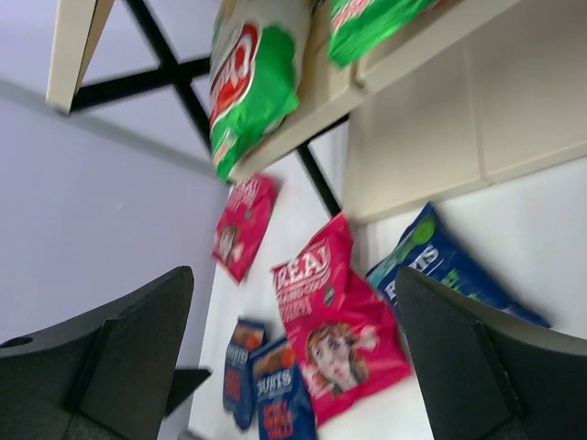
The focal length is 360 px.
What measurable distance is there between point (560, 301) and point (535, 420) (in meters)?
0.331

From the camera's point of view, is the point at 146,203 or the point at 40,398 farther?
the point at 146,203

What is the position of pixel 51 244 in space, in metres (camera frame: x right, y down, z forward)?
(-0.568, 0.047, 0.823)

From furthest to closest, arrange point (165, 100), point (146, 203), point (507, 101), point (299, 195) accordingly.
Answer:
point (146, 203)
point (165, 100)
point (299, 195)
point (507, 101)

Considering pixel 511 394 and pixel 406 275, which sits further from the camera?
pixel 406 275

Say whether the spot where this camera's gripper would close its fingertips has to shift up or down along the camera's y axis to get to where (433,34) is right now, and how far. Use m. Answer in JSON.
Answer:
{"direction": "up", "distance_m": 0.146}

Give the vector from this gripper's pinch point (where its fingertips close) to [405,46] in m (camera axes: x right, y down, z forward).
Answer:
(0.077, -0.143, 0.099)

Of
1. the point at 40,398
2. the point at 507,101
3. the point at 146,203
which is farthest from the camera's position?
the point at 146,203

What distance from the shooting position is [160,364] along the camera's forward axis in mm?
112

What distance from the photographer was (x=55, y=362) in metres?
0.064

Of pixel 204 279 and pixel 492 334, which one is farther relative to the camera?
pixel 204 279

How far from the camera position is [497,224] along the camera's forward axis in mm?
394

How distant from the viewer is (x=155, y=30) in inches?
18.35

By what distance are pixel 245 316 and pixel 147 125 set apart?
56.1 centimetres

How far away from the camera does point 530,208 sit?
0.371 meters

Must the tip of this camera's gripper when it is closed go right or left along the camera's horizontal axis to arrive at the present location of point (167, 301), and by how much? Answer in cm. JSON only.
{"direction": "left", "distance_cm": 4.1}

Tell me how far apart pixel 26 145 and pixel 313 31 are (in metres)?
0.802

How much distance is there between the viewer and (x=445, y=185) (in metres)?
0.437

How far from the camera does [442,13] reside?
8.81 inches

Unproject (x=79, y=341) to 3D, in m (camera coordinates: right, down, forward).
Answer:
(-0.044, 0.024, 0.072)

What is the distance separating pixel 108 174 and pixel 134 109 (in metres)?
0.187

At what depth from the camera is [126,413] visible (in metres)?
0.090

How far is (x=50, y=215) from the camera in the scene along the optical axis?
0.835 m

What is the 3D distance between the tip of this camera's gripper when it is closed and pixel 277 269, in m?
0.476

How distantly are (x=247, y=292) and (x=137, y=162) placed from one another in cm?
49.4

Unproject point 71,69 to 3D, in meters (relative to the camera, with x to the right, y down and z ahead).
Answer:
(-0.190, -0.131, 0.300)

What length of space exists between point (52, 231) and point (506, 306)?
0.916 m
